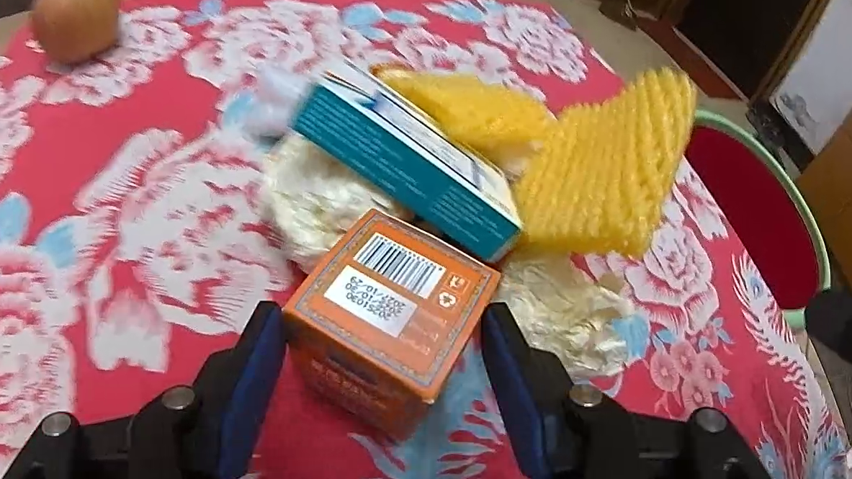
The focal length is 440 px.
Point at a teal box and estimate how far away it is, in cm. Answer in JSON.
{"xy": [415, 168], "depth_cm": 14.5}
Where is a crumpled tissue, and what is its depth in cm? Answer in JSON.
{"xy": [567, 305], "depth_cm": 14.1}
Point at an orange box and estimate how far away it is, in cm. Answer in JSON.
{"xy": [387, 320], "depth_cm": 10.7}
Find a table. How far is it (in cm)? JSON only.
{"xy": [55, 168], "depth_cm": 19.4}
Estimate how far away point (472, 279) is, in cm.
11.8
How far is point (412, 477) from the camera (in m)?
0.137
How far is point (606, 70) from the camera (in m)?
0.371
